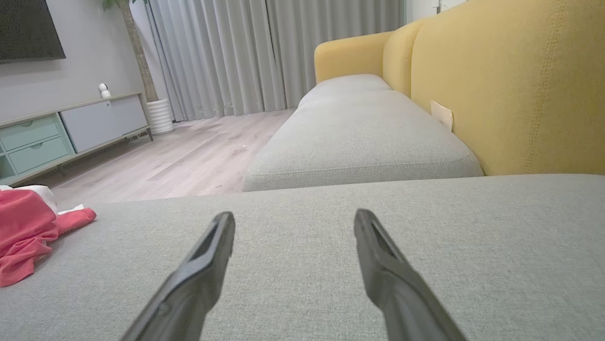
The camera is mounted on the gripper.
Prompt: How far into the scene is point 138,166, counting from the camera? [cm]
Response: 223 centimeters

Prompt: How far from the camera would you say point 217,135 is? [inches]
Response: 116 inches

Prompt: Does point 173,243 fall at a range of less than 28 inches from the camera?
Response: yep

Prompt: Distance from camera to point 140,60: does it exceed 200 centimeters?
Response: yep

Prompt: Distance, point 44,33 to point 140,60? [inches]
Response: 40 inches

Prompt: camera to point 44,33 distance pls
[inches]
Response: 92 inches

